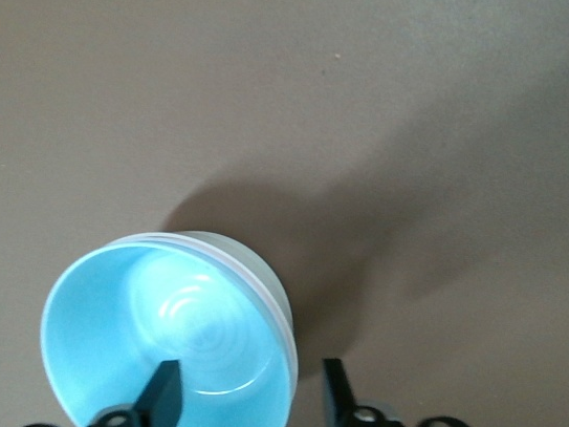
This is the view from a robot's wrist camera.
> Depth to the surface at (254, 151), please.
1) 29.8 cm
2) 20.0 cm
2) 20.0 cm
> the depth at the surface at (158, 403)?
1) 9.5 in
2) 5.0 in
2) 5.0 in
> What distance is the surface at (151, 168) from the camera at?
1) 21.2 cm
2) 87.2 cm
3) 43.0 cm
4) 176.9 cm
1) 21.2 cm
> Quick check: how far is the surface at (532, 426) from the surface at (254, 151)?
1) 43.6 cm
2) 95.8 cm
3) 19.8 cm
3) 19.8 cm
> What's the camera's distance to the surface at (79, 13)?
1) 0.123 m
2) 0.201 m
2) 0.201 m
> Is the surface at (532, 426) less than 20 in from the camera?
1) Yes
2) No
1) Yes
